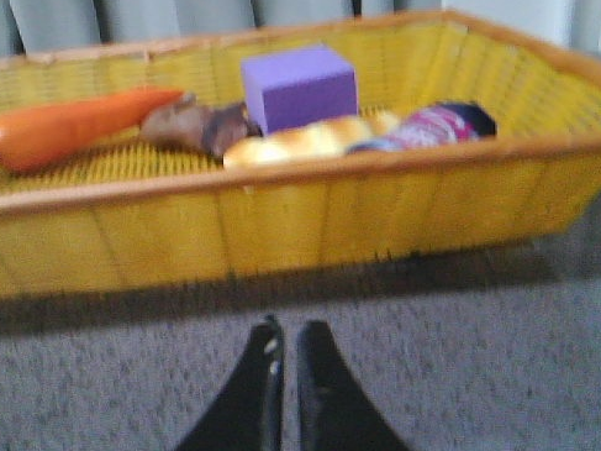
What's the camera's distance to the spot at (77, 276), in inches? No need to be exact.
10 inches.
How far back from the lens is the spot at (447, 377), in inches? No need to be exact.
9 inches.
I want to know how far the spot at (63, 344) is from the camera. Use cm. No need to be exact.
25 centimetres.
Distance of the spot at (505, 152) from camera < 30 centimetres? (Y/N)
Y.
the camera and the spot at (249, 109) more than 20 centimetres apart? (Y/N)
Y.
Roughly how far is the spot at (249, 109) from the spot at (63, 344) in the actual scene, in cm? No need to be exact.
20 centimetres.
